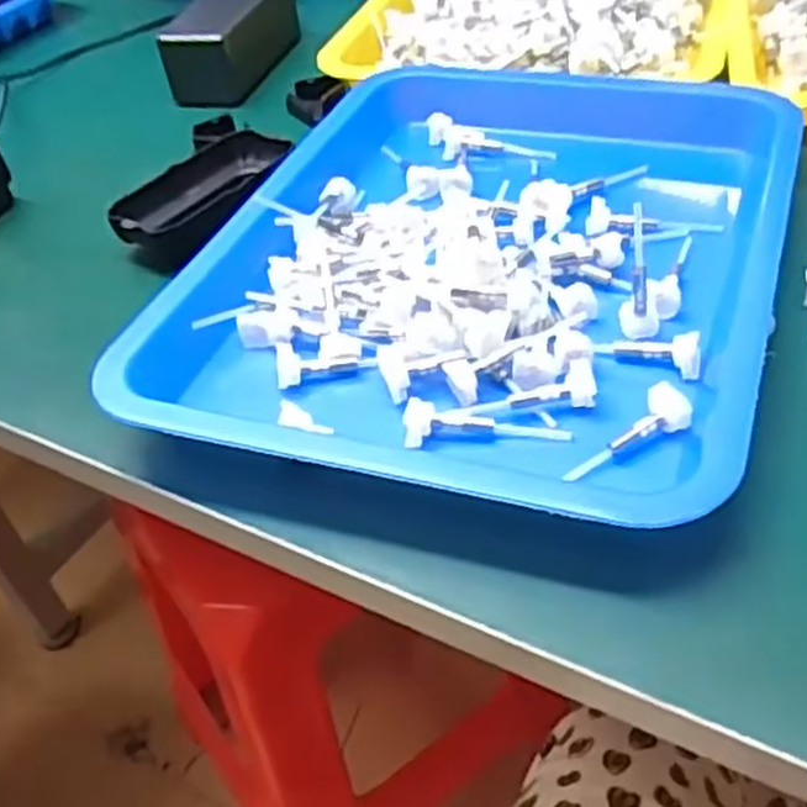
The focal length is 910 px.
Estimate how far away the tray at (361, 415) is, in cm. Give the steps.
Endpoints: (93, 368), (764, 368)
Actual size ≈ 32.8 cm
Size in the image = 764 - 93 = 671 px
Distance from the camera = focal length * actual size / size in the image = 910 * 32.8 / 671 = 44.5 cm
